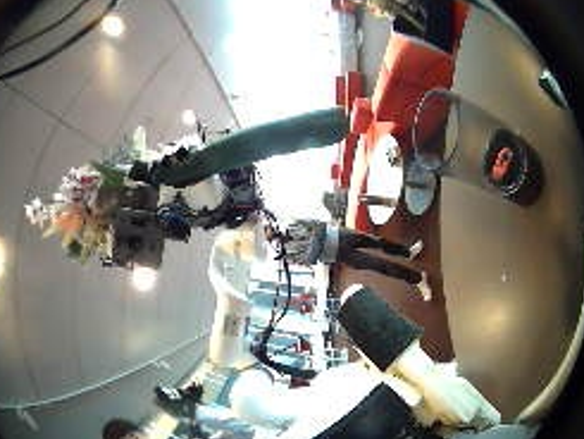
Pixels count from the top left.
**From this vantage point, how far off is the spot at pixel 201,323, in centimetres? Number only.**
258

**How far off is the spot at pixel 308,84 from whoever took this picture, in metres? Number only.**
3.60

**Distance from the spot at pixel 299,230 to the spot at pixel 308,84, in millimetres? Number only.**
3714

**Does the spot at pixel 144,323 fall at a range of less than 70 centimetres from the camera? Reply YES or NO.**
NO

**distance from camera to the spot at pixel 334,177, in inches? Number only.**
186

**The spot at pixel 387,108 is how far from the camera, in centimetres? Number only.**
130

